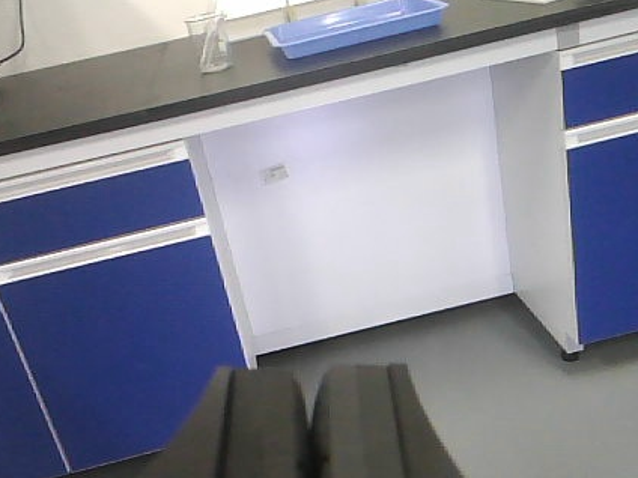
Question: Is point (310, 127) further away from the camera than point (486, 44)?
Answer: Yes

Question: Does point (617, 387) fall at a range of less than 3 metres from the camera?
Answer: Yes

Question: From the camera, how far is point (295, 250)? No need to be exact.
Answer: About 1.7 metres.

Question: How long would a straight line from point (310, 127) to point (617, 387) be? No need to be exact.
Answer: 0.8 metres

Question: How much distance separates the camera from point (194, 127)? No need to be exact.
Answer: Maybe 1.2 metres.

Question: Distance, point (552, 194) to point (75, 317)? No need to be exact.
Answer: I'd say 0.9 metres.

